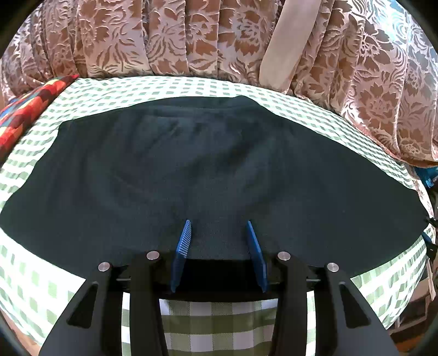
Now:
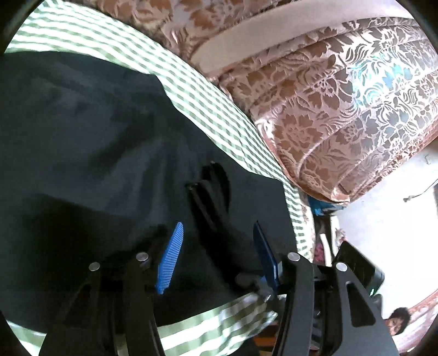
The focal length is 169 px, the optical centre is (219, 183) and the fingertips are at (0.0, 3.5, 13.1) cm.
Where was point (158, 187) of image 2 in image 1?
[284, 170]
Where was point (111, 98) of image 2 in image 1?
[218, 117]
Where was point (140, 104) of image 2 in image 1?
[243, 116]
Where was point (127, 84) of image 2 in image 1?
[224, 106]
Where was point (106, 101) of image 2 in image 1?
[216, 119]
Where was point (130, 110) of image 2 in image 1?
[238, 121]
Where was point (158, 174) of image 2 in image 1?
[280, 161]
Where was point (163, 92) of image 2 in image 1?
[256, 104]
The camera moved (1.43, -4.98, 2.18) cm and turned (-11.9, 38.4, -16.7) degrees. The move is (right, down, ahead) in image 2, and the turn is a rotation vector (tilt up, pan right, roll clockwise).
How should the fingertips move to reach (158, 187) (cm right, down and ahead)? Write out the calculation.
In image 1: (284, 170)
Lens distortion: small
Corrected for the turn = (284, 170) rotated by (11.9, -38.4, 16.7) degrees = (174, 136)
Shift in y = 136 − 187 = -51 px
Pixels from centre = 136 − 183 = -47 px
Depth = (focal length × move down − pixels from centre × move ahead) ÷ shift = (169 × (-4.98) − (-47) × 2.18) ÷ (-51) = (-841.62 − (-102.46)) ÷ (-51) = -739.16 ÷ (-51) = 14.5 cm
Right of the camera ≈ -5.4 cm
Down from the camera ≈ 0.4 cm
Offset = (right, down, depth) − fingertips = (-5.4, 0.4, 14.5) − (0.0, 3.5, 13.1) = (-5.4, -3.1, 1.4) cm
Would the fingertips close on that exact spot? no
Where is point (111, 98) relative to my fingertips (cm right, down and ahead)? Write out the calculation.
In image 1: (218, 117)
Lens distortion: too large to triangulate
Depth by eye ≈ 11.7 cm
Right of the camera ≈ -9.9 cm
Down from the camera ≈ -7.7 cm
Offset = (right, down, depth) − fingertips = (-9.9, -7.7, 11.7) − (0.0, 3.5, 13.1) = (-9.9, -11.2, -1.4) cm
Would the fingertips close on that exact spot? no
